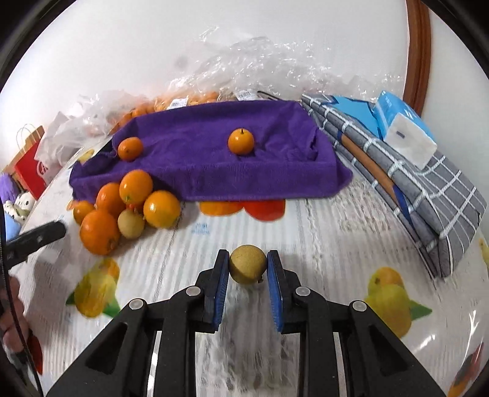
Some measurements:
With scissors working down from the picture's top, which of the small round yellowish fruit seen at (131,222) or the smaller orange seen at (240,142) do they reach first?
the smaller orange
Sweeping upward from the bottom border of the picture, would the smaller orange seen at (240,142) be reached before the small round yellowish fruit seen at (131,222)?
no
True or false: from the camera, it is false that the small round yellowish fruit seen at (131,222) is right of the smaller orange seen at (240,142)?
true
